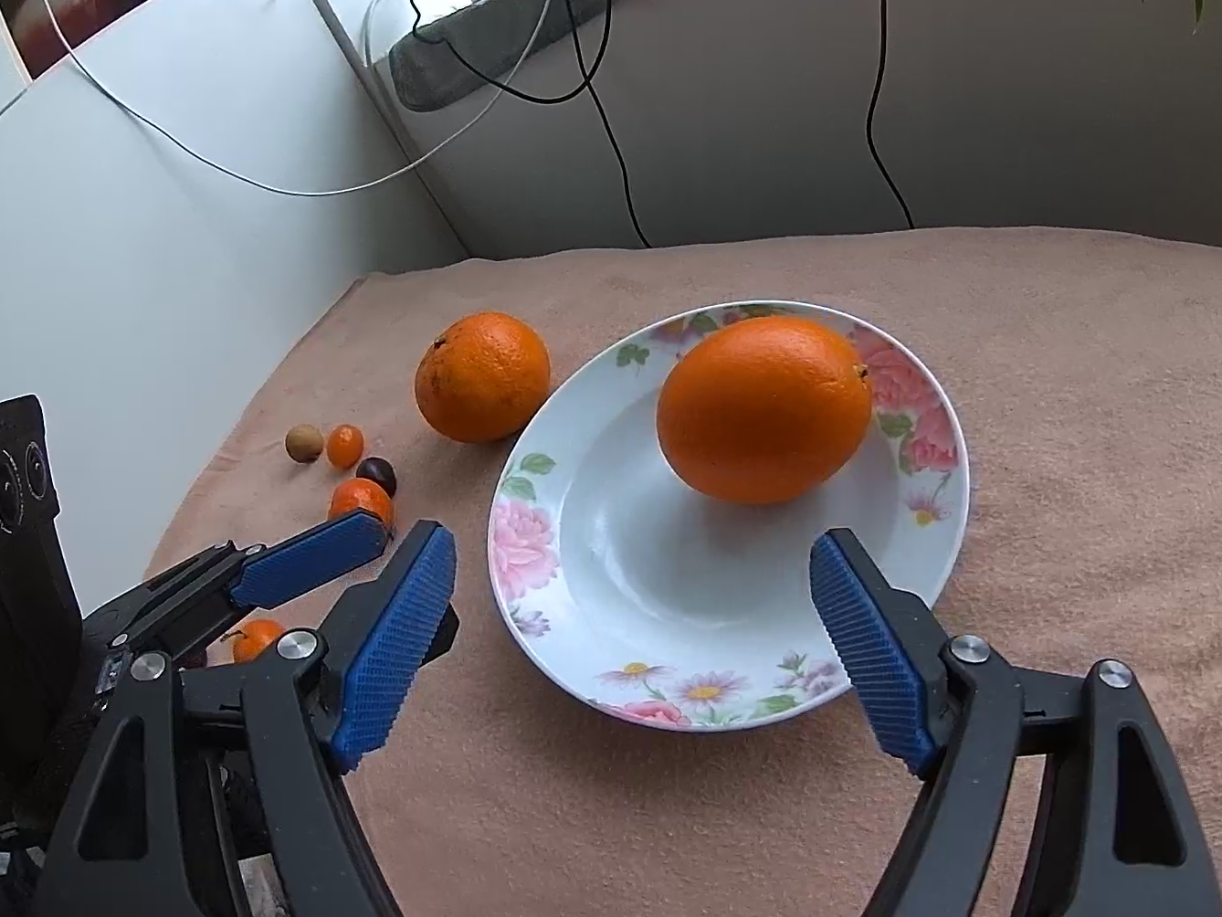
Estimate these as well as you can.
From where the camera stands, is the large orange at (763, 407) or the white floral plate closer?
[a] the white floral plate
[b] the large orange
Answer:
[b] the large orange
Can the hand, opened 49 millimetres, get around the large orange at (763, 407)?
[a] No
[b] Yes
Answer:
[a] No
Between the white floral plate at (662, 601) and the large orange at (763, 407), what's the distance?
[a] 84 millimetres
[b] 51 millimetres
[c] 139 millimetres
Answer:
[a] 84 millimetres
